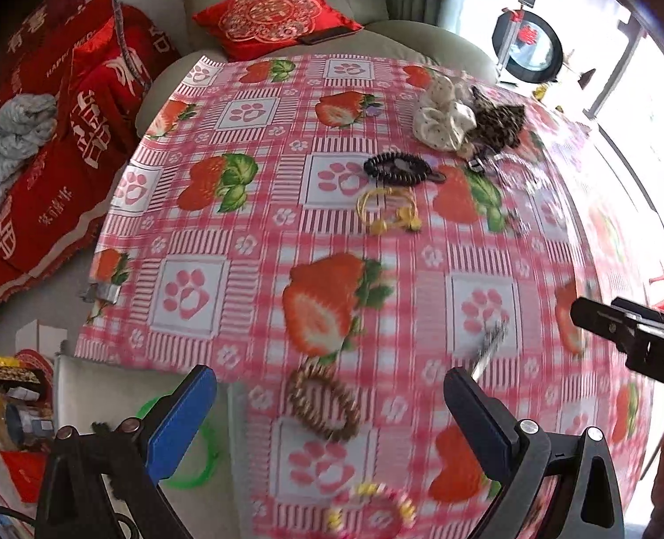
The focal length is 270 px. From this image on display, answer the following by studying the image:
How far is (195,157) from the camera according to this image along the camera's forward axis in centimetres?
27.0

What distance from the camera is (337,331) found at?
0.643 feet

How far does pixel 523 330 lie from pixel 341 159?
0.774ft

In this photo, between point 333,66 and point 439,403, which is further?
point 333,66

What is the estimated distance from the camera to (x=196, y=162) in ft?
0.877

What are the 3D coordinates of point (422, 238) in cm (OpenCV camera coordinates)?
(7.7, -2.8, 22.4)

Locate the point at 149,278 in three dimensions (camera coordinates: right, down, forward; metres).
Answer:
(-0.172, 0.006, 0.216)

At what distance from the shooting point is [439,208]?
0.774 feet

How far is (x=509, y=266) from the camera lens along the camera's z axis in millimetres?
214

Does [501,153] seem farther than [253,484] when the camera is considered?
Yes

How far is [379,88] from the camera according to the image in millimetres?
316

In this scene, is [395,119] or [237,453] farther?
[395,119]

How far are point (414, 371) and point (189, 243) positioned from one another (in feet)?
0.723

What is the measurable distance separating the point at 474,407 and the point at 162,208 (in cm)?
30.9

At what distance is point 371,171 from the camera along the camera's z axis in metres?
0.240

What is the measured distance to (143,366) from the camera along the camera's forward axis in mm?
185

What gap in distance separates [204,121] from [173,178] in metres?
0.103
